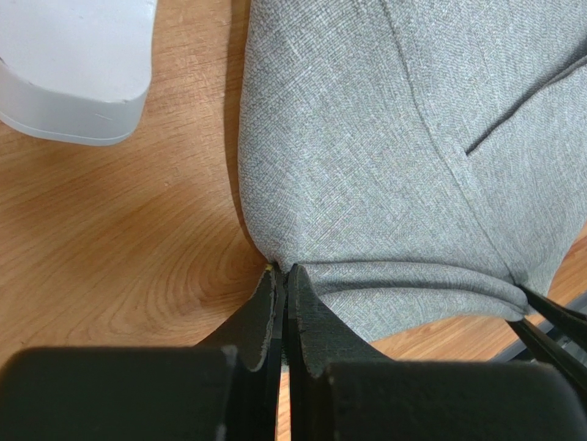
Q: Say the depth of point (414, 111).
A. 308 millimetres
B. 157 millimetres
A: B
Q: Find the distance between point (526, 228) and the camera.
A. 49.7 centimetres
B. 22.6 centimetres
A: B
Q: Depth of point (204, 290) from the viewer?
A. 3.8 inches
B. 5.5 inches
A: B
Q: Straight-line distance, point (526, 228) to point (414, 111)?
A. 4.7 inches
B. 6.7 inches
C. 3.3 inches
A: A
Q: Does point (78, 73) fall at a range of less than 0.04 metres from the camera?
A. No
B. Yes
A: A
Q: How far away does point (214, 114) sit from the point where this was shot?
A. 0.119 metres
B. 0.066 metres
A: A
